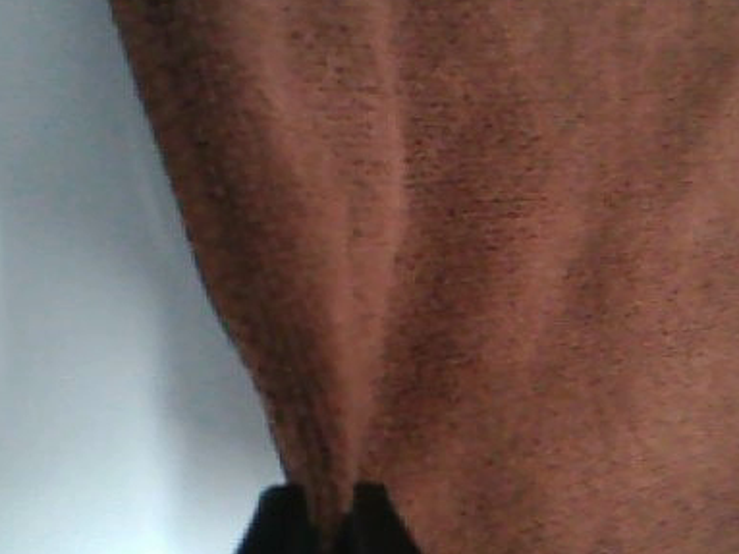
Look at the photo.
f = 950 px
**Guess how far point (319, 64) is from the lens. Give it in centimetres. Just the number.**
14

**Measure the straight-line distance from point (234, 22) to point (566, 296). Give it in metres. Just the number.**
0.08

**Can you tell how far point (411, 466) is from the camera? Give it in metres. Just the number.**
0.16

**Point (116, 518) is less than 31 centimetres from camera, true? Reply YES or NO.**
YES.

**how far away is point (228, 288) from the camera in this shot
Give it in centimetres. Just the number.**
13

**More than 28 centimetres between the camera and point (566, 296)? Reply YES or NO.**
NO.

